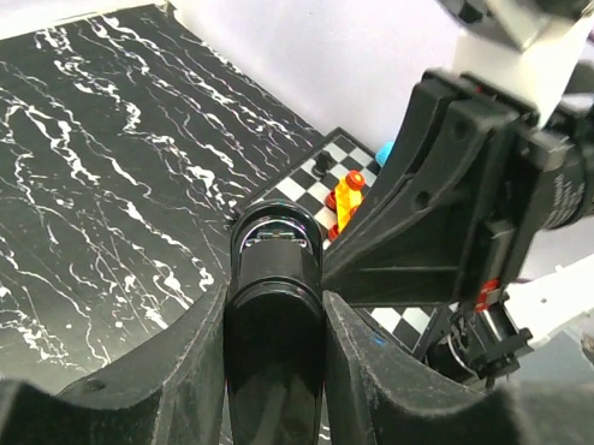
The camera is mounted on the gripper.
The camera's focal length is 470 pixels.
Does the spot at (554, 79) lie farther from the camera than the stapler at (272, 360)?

yes

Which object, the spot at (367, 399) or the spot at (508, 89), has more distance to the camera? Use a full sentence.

Of the spot at (367, 399) and the spot at (508, 89), the more remote from the camera is the spot at (508, 89).

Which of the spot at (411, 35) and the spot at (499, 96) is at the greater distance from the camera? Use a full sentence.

Comparing the spot at (411, 35) with the spot at (499, 96), the object at greater depth is the spot at (411, 35).

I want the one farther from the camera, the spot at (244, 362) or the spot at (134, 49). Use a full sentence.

Of the spot at (244, 362) and the spot at (134, 49), the camera is farther from the spot at (134, 49).

